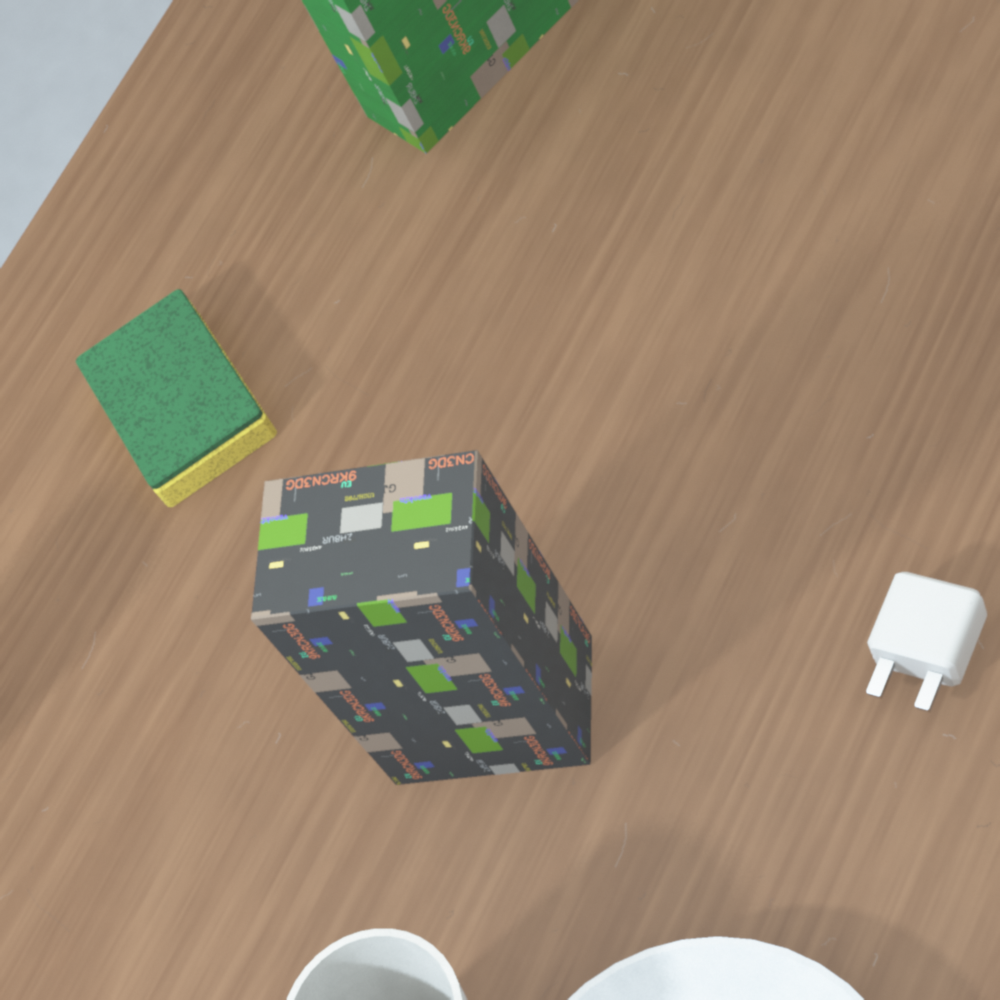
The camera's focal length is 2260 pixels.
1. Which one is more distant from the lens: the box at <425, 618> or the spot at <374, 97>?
the spot at <374, 97>
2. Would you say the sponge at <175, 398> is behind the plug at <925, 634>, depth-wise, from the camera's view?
yes
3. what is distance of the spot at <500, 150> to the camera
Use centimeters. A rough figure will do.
roughly 121 cm
